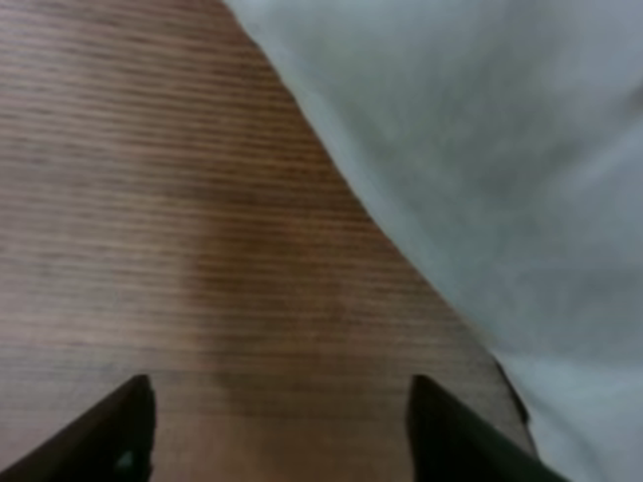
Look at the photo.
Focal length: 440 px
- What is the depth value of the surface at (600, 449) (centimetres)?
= 15.8
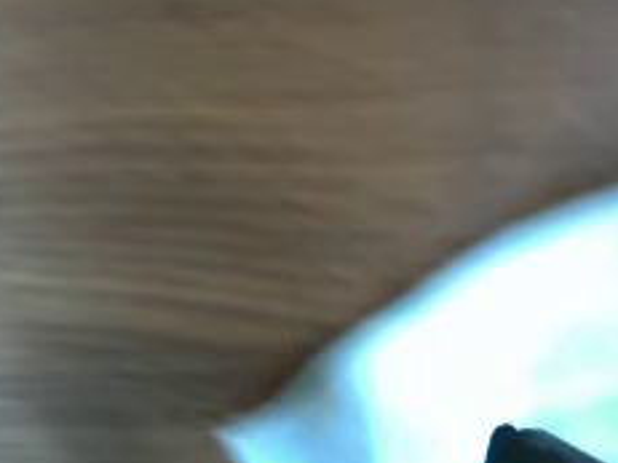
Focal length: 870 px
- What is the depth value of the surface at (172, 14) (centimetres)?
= 12.8
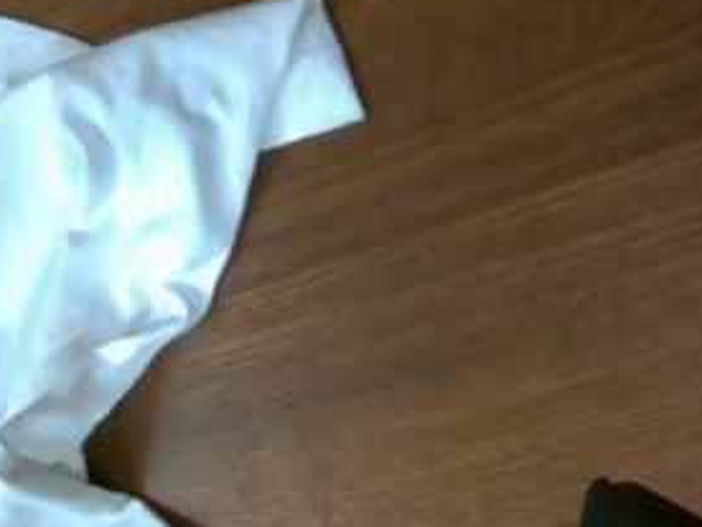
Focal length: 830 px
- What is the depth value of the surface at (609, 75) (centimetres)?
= 24.2
